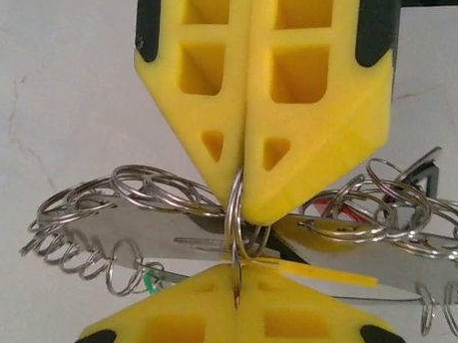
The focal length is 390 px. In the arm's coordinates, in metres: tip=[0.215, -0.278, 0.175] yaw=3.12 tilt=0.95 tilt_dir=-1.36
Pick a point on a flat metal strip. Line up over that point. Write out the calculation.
Flat metal strip: pixel (193, 239)
Going straight down, the gripper lands at: (325, 316)
Gap right in the image ~ -0.015 m
Gap up in the image ~ 0.014 m
Image right, in the arm's axes = (cos(yaw), sin(yaw)) = (cos(3.12), sin(3.12)) = (-1.000, 0.022)
Image up, in the arm's axes = (-sin(yaw), cos(yaw)) = (-0.022, -1.000)
Move = gap right * image right + gap up * image up = -0.015 * (-1.000, 0.022) + 0.014 * (-0.022, -1.000) = (0.015, -0.014) m
New position = tip + move = (0.215, -0.278) + (0.015, -0.014) = (0.230, -0.292) m
Distance to move = sqrt(0.015**2 + (-0.014)**2) = 0.021 m
Lined up before moving (within 0.02 m)? 0.021 >= 0.02, so no
